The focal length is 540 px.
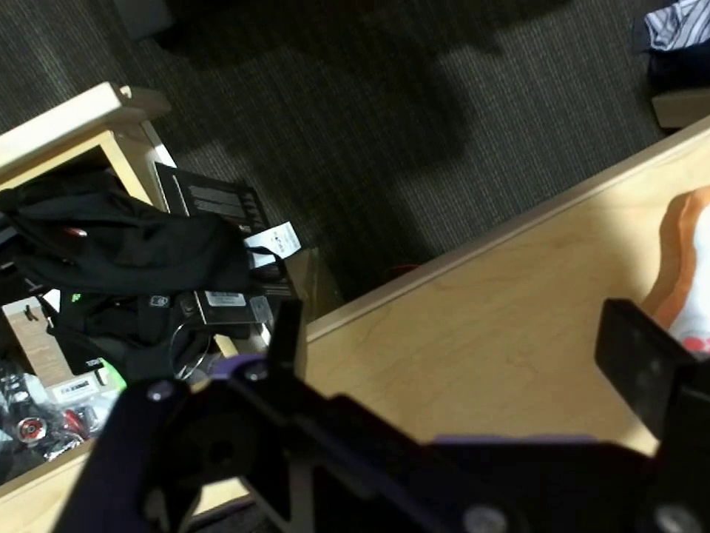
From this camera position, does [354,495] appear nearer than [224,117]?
Yes

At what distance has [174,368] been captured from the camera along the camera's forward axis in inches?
20.03

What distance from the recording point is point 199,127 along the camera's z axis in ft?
3.448

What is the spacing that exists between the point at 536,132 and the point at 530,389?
0.879 m

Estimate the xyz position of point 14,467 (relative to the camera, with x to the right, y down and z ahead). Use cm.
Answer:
(-33.2, 19.6, 52.8)

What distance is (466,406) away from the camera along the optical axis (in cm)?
35.6

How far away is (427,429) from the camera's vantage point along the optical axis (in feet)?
1.175

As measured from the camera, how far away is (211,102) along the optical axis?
1.041 meters

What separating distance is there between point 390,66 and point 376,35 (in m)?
0.063

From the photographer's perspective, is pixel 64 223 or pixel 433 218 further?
pixel 433 218

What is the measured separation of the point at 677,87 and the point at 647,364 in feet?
3.838

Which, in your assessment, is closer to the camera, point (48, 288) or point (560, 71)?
point (48, 288)

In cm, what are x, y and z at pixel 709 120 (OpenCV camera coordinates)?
(21.7, -8.9, 33.3)

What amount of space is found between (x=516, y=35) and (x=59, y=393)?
987mm

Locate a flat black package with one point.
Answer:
[213, 199]

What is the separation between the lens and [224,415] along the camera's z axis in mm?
110

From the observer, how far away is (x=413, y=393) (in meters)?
0.352

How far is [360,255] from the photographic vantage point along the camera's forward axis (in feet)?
3.772
